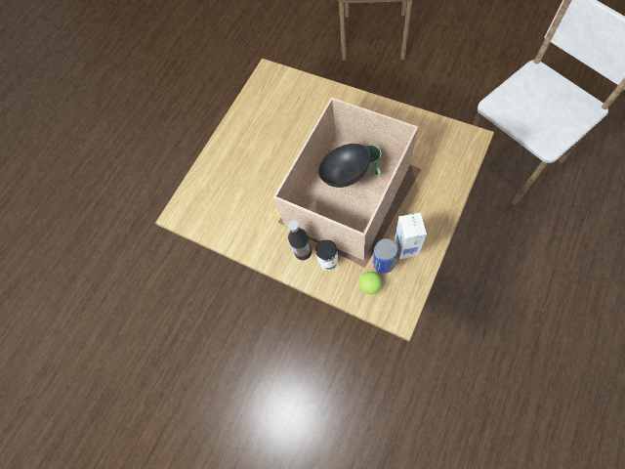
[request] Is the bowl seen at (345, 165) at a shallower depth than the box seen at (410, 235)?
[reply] no
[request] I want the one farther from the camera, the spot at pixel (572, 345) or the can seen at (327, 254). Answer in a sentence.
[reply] It would be the spot at pixel (572, 345).
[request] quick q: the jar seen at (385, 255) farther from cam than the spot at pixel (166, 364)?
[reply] no
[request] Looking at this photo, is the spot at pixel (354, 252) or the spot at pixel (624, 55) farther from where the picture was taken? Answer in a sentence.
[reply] The spot at pixel (624, 55) is the more distant one.
